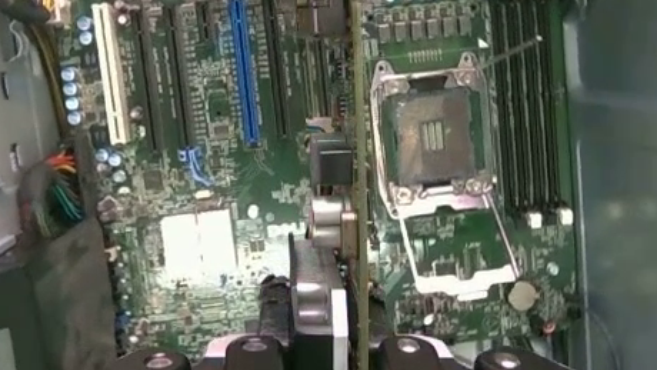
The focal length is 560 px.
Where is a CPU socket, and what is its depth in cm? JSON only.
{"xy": [429, 116], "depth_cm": 36.2}
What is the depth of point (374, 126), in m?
0.36
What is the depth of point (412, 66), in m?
0.36
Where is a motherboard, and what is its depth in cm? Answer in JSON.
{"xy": [197, 87], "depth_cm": 35.6}
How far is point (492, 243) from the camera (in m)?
0.37
